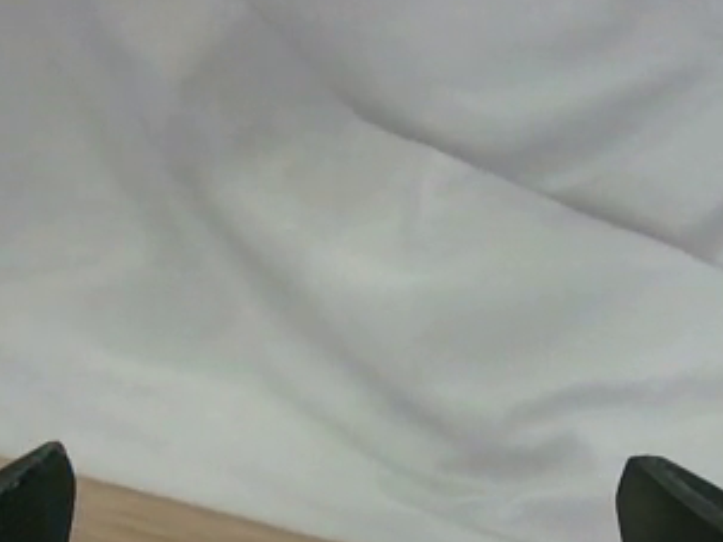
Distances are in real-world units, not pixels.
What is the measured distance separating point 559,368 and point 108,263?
0.494 ft

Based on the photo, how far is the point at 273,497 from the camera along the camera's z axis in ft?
0.95

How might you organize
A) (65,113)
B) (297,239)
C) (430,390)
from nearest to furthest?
(65,113) → (297,239) → (430,390)

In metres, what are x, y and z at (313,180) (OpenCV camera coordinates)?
(-0.013, -0.025, 0.268)

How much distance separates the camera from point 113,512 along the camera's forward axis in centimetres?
27.4

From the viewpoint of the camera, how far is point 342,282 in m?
0.28

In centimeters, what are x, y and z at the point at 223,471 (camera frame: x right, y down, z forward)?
(-4.2, 6.1, 28.2)

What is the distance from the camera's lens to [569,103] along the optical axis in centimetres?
28.8

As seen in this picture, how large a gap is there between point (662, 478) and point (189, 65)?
6.68 inches

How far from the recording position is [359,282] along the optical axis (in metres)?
0.28

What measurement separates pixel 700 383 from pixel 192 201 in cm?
19.4

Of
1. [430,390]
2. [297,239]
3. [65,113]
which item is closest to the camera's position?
[65,113]

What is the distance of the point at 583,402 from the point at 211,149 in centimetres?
15.4

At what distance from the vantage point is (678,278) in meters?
0.32

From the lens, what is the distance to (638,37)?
0.950 ft

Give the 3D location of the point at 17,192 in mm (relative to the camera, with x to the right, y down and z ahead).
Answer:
(-88, -20, 243)

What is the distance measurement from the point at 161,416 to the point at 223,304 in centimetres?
3.8

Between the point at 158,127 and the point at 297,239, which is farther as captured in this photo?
the point at 297,239

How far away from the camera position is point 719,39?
0.982 feet

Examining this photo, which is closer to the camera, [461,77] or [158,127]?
[158,127]

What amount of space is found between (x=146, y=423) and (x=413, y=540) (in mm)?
102

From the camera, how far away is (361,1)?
10.21 inches
